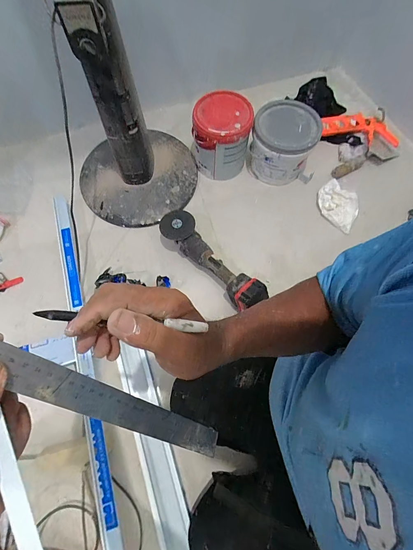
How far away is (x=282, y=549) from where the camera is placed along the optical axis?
450mm

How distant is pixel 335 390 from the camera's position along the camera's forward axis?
11.56 inches

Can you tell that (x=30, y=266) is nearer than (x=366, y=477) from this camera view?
No

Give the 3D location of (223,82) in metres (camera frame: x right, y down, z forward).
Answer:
(0.062, -0.688, 1.032)

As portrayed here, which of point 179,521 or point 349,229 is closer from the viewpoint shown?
point 179,521

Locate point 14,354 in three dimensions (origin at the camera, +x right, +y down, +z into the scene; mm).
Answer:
(-145, 60, 218)

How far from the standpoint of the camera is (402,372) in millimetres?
208

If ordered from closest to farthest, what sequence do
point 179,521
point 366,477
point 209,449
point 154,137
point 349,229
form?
point 366,477, point 209,449, point 179,521, point 349,229, point 154,137

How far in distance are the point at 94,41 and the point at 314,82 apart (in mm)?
739

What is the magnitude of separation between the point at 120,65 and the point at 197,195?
1.321 ft

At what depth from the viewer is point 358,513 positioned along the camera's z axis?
236mm

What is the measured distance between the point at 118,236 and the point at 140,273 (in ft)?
0.464

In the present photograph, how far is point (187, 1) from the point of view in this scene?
65.3cm

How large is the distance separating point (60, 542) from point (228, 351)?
713 millimetres

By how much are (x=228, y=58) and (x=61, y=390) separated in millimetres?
1010

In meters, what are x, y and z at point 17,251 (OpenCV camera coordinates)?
(-0.586, -0.072, 0.898)

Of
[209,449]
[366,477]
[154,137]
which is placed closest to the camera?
[366,477]

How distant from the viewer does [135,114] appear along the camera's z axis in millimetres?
741

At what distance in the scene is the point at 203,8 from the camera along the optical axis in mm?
646

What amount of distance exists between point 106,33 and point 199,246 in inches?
19.59

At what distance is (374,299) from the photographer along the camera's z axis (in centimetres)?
26.1

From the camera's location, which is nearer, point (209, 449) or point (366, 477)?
point (366, 477)

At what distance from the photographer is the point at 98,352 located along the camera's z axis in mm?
268
